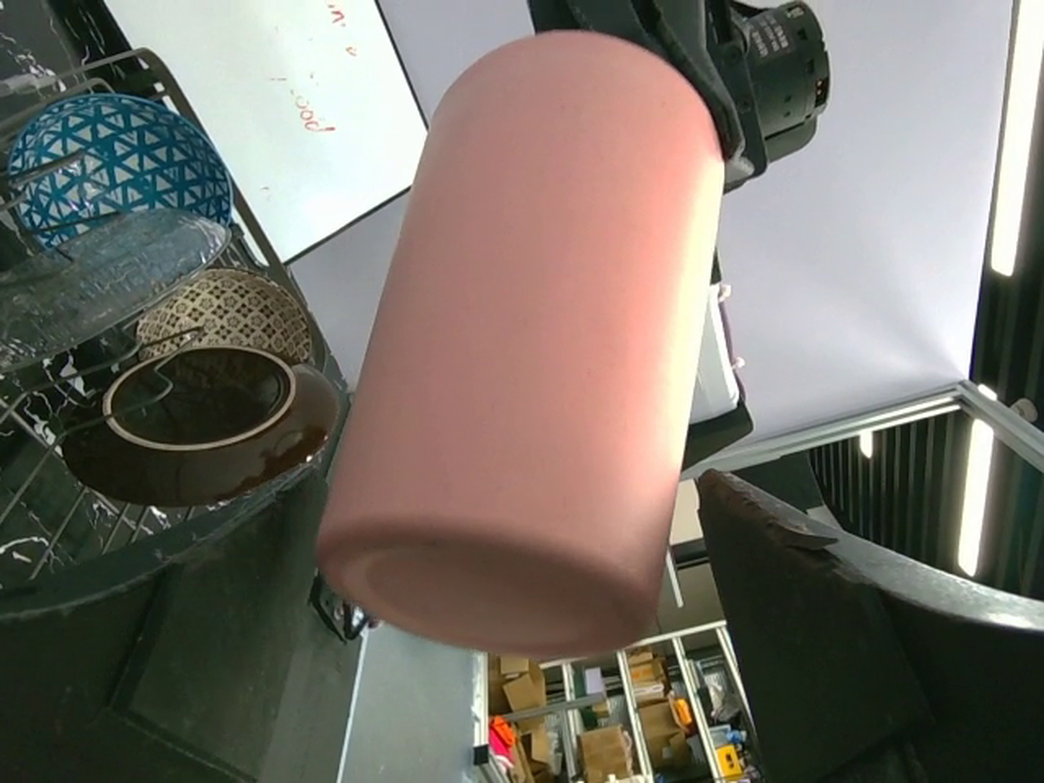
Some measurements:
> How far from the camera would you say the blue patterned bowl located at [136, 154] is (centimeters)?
The blue patterned bowl located at [136, 154] sits about 38.4 cm away.
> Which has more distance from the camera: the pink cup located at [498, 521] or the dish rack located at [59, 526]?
The dish rack is the farther one.
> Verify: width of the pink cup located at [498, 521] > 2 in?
Yes.
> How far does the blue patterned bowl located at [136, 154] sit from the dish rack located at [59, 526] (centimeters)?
That's roughly 22.8 cm.
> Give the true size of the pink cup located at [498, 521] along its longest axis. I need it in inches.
5.6 in end to end.
